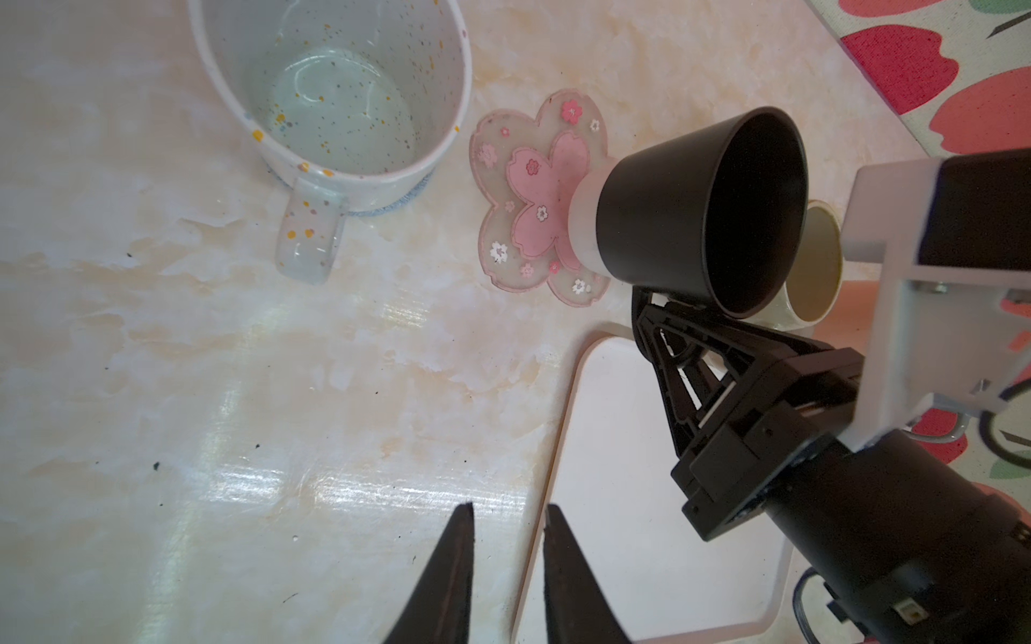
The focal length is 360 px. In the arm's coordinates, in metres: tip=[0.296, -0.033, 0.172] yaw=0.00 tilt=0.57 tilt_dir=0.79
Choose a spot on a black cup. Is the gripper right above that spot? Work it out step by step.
Black cup: pixel (699, 220)
Going straight down, the gripper lands at: (404, 381)
Error right in the picture ≈ 0.097 m
Error up in the picture ≈ 0.083 m
Picture right, in the arm's axes = (cos(yaw), sin(yaw)) = (cos(0.00), sin(0.00)) = (1.000, 0.000)
Picture up, in the arm's axes = (-sin(yaw), cos(yaw)) = (0.000, 1.000)
Move = error right · picture right + error up · picture up = 0.097 · (1.000, 0.000) + 0.083 · (0.000, 1.000) = (0.097, 0.083) m
Goal = tip + move = (0.296, -0.033) + (0.097, 0.083) = (0.393, 0.050) m
Length of the move = √(0.097² + 0.083²) = 0.128 m
Lined up (within 0.02 m)? 0.128 ≥ 0.02, so no
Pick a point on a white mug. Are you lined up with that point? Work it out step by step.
White mug: pixel (345, 81)
Going straight down, the gripper lands at: (404, 381)
Error right in the picture ≈ -0.030 m
Error up in the picture ≈ 0.170 m
Picture right, in the arm's axes = (cos(yaw), sin(yaw)) = (cos(0.00), sin(0.00)) = (1.000, 0.000)
Picture up, in the arm's axes = (-sin(yaw), cos(yaw)) = (0.000, 1.000)
Move = error right · picture right + error up · picture up = -0.030 · (1.000, 0.000) + 0.170 · (0.000, 1.000) = (-0.030, 0.170) m
Goal = tip + move = (0.296, -0.033) + (-0.030, 0.170) = (0.266, 0.137) m
Length of the move = √((-0.030)² + 0.170²) = 0.173 m
Lined up (within 0.02 m)? 0.173 ≥ 0.02, so no
